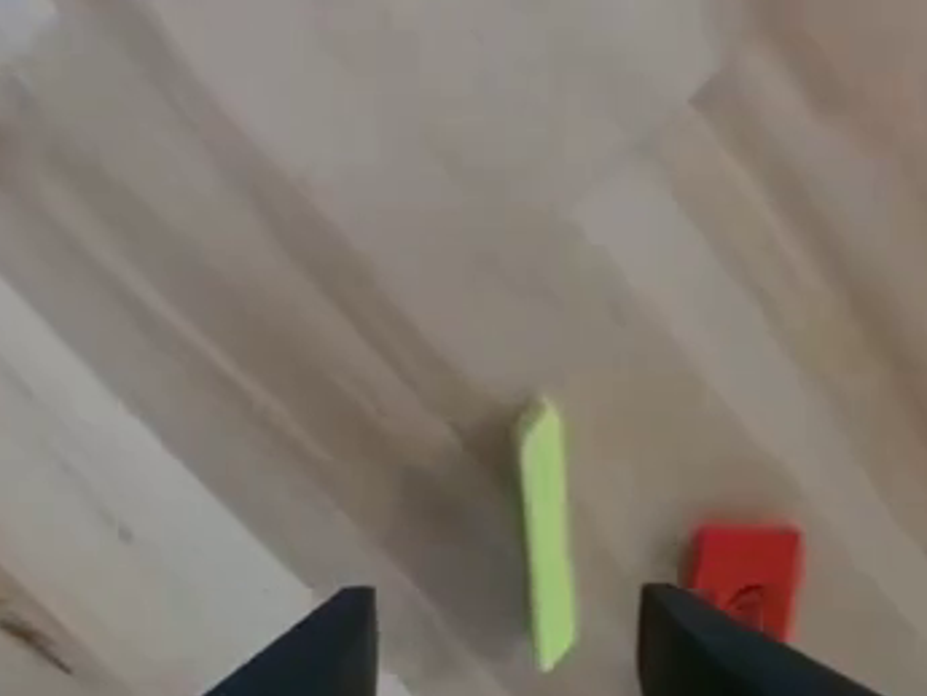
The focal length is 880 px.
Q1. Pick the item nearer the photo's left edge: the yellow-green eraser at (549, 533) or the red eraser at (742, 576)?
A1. the yellow-green eraser

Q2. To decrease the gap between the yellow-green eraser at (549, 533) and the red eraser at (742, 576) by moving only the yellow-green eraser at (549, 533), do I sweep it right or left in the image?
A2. right

